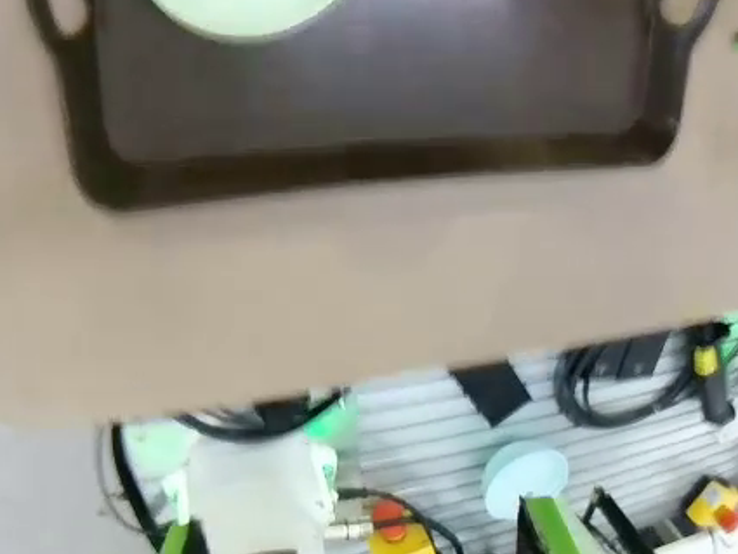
- Camera-to-spot at pixel column 723, row 379 range? A rough figure will do. Spell it out.
- Seventy-four centimetres
- depth of the spot at pixel column 101, row 537
A rough figure will do. Spell it out.
- One hundred sixty centimetres
- is the spot at pixel column 570, row 11 more distant from the lens than the spot at pixel column 282, row 448
Return a boolean.
- False
- In three-dimensional space, how far apart are the spot at pixel column 408, row 540 and the spot at pixel column 372, row 374? A rough figure will do. Spell it out.
- Thirty-four centimetres
